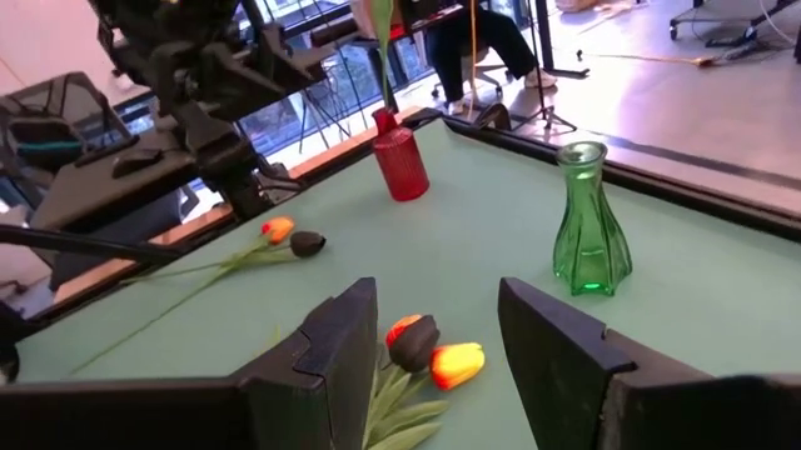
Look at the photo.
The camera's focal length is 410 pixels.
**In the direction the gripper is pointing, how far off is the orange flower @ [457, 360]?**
16.1 centimeters

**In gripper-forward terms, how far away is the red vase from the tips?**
44.3 centimeters

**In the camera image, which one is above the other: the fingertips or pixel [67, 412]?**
the fingertips

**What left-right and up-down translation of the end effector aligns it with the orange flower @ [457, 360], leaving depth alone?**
right 2.7 centimeters, down 15.3 centimeters

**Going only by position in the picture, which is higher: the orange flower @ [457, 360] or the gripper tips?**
the gripper tips

